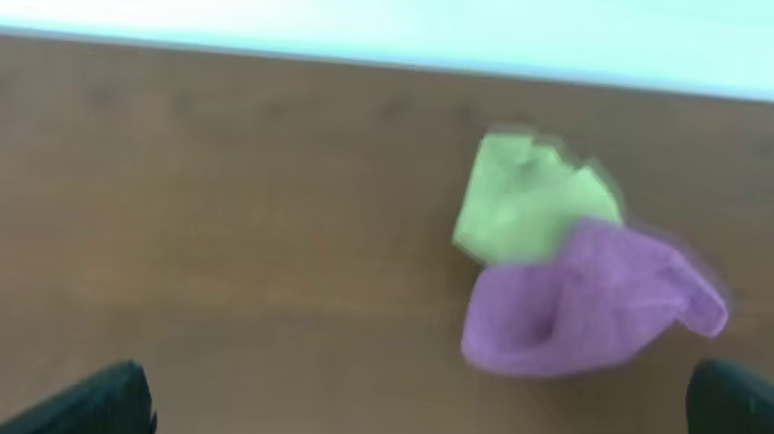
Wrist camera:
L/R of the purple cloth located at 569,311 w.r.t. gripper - Right
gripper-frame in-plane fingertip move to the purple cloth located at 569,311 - 138 millimeters to the right and 223 millimeters down
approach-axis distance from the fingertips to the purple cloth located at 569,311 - 331 millimeters
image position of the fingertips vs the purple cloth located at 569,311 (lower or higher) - Lower
